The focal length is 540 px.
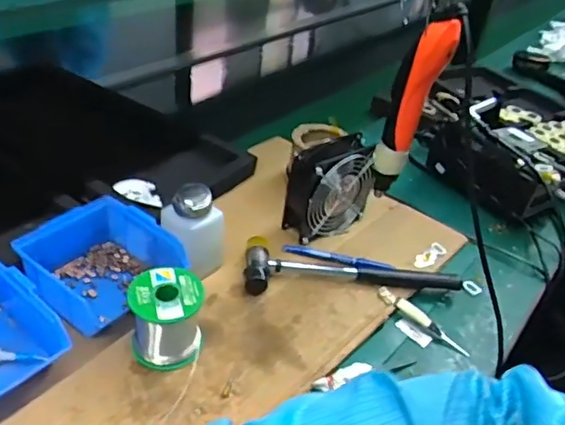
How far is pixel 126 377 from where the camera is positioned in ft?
1.657

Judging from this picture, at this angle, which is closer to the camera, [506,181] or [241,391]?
[241,391]

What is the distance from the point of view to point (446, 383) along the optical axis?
31.2 centimetres

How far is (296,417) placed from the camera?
0.309 meters

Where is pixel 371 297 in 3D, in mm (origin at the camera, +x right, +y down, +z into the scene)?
(102, 97, 620)

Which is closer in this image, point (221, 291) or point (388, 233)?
point (221, 291)

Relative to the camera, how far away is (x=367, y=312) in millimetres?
601

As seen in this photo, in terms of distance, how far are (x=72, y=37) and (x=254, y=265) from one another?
1.433 meters

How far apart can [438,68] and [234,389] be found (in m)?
0.357

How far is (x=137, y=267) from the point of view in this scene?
1.997 ft

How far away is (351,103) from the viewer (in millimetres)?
1083

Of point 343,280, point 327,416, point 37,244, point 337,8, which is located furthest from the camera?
point 337,8

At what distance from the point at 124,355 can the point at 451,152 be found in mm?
536

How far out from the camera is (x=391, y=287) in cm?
63.0

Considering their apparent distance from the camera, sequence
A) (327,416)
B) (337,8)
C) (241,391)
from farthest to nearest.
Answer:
1. (337,8)
2. (241,391)
3. (327,416)

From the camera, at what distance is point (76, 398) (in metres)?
0.481

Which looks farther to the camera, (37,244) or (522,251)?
(522,251)

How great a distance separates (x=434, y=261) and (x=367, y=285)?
10.0 centimetres

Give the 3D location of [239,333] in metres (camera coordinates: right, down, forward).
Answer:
(-0.044, 0.124, 0.557)

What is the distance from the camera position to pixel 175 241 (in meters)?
0.574

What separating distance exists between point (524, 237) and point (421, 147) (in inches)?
8.04

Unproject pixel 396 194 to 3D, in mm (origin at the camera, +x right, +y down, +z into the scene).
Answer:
(171, -28, 817)

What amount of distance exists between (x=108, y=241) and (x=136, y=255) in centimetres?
4.0
